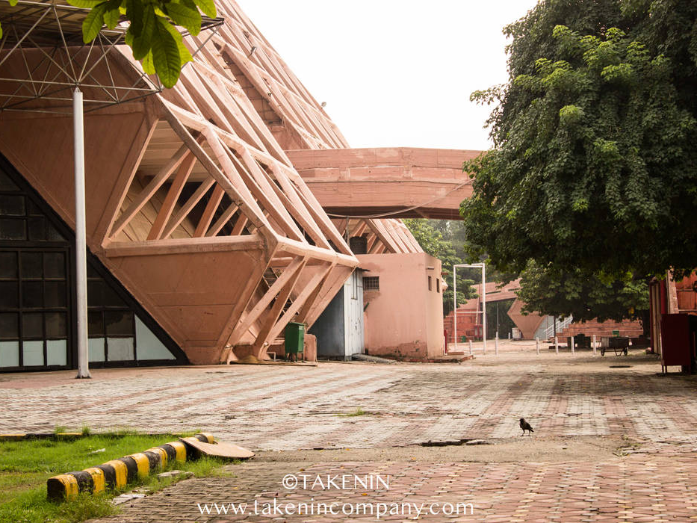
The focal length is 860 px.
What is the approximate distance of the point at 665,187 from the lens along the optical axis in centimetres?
1474

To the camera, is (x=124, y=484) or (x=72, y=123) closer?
(x=124, y=484)

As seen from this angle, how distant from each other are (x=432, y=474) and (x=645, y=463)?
1.84 m

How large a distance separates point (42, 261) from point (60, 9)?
6.96 metres

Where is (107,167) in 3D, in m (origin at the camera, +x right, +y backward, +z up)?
(-6.12, -21.77, 2.38)

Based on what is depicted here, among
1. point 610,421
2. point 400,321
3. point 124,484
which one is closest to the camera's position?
point 124,484

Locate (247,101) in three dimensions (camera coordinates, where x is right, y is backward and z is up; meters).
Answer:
(-3.59, -30.58, 5.68)

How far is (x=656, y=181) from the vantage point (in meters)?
14.7

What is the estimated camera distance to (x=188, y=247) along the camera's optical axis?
21.1 m

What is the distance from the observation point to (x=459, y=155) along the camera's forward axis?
32.6 metres

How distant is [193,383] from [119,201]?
7.42 m

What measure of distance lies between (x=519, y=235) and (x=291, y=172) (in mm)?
12486

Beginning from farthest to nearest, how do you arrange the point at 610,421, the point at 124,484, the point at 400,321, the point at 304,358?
1. the point at 400,321
2. the point at 304,358
3. the point at 610,421
4. the point at 124,484

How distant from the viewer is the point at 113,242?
72.6ft

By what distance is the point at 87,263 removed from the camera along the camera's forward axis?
2220 cm

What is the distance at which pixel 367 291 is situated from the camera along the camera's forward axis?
109 ft

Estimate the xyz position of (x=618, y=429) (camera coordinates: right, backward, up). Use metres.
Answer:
(2.97, -9.51, -1.85)

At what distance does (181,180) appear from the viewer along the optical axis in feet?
71.4

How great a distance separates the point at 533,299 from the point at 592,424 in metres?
31.5

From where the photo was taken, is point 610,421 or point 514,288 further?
point 514,288

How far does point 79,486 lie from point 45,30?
54.3 ft

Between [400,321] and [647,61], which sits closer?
[647,61]

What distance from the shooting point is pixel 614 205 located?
14.5 metres
